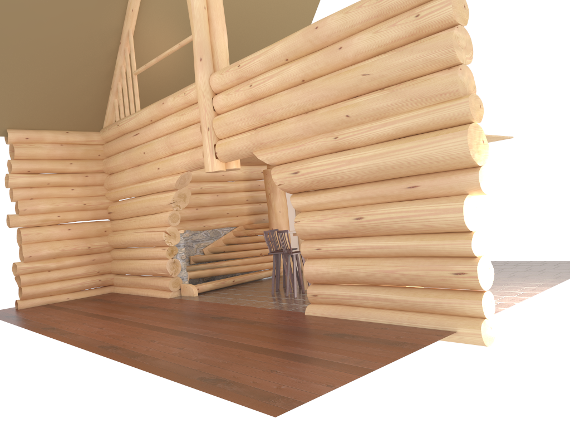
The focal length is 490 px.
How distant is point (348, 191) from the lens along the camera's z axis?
23.9 ft

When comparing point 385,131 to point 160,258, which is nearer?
point 385,131

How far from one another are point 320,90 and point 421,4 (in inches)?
72.1

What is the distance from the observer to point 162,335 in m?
7.43

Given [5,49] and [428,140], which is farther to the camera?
[5,49]

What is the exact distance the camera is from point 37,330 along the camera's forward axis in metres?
8.87

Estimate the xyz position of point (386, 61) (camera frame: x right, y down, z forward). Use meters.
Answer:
(1.33, -2.02, 6.51)

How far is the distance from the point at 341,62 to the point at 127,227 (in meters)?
7.89

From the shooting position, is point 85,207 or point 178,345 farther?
point 85,207

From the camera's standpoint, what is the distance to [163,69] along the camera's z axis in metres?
13.6

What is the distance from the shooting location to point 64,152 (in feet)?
41.9

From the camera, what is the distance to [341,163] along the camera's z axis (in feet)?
23.4

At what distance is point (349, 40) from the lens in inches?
277

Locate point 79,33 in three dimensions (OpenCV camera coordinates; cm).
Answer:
(-487, -427, 1168)

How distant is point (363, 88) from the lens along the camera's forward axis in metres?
6.91

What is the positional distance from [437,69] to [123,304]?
832 centimetres

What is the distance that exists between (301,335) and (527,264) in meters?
6.64

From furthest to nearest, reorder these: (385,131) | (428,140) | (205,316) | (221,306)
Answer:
1. (221,306)
2. (205,316)
3. (385,131)
4. (428,140)

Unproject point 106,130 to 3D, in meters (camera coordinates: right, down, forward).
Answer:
(-4.76, -2.24, 13.18)

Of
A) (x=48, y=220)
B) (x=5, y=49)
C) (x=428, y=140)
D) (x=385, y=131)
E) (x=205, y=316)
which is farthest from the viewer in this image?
(x=48, y=220)

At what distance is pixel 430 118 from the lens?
6.13 meters

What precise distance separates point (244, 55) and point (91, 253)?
7250 millimetres

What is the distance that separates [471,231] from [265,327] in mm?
3179
